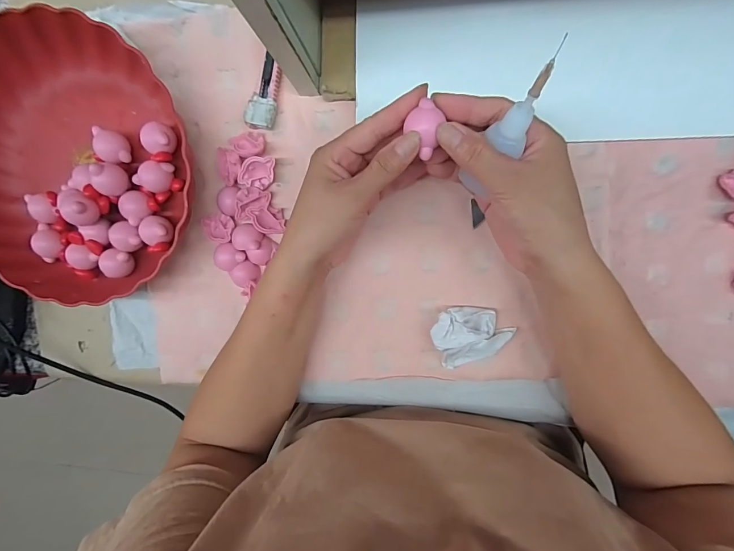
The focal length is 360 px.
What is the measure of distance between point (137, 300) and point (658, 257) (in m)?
0.485

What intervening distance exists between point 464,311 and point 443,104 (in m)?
0.164

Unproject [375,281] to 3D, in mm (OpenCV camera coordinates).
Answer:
(7, 6, 333)

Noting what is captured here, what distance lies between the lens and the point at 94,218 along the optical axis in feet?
1.080

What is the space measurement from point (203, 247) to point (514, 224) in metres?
0.283

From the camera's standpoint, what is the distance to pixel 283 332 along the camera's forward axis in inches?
11.44

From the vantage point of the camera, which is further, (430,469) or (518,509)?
(430,469)

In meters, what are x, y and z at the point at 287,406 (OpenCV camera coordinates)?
(-0.073, 0.120, 0.322)

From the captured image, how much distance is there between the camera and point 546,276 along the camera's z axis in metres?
0.246

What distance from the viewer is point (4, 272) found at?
13.43 inches

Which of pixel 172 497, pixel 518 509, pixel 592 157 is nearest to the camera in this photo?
pixel 518 509

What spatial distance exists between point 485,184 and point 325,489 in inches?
8.81

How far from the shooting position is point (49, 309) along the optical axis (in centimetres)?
39.0

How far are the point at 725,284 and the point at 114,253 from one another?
53.7cm

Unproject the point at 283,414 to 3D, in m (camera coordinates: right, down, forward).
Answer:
(-0.076, 0.127, 0.320)

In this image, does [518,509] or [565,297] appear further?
[565,297]

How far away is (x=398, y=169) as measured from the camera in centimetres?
25.2

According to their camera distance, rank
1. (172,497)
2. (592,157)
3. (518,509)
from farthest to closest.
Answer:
(592,157), (172,497), (518,509)

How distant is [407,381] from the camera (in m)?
0.334

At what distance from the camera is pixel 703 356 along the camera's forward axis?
0.982 ft

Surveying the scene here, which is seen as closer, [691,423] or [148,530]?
[148,530]

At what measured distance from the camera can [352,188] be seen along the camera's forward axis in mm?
249

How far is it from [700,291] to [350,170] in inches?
11.88
